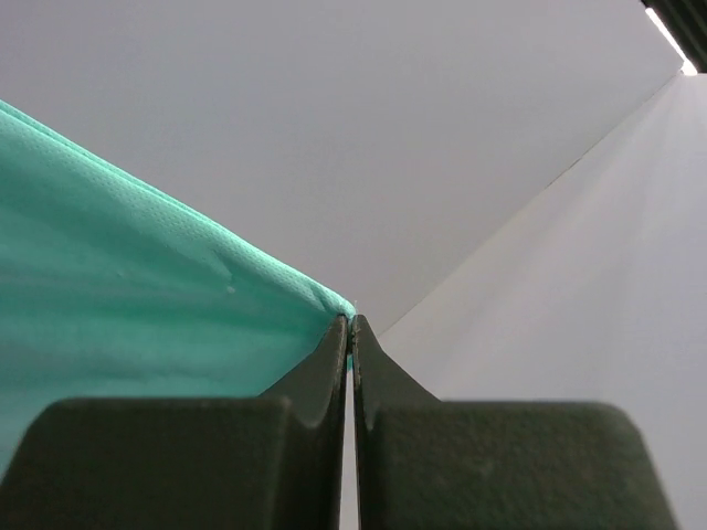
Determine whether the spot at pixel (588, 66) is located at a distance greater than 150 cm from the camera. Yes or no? No
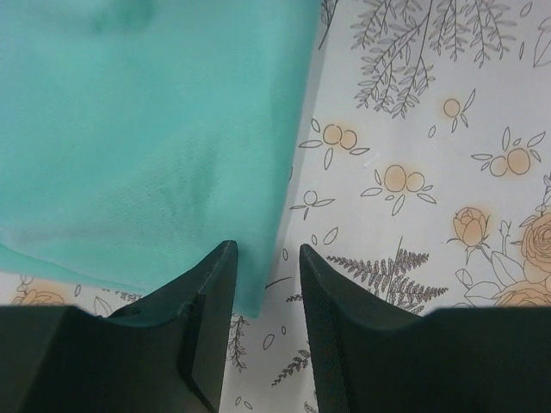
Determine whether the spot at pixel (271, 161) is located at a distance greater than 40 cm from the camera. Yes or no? No
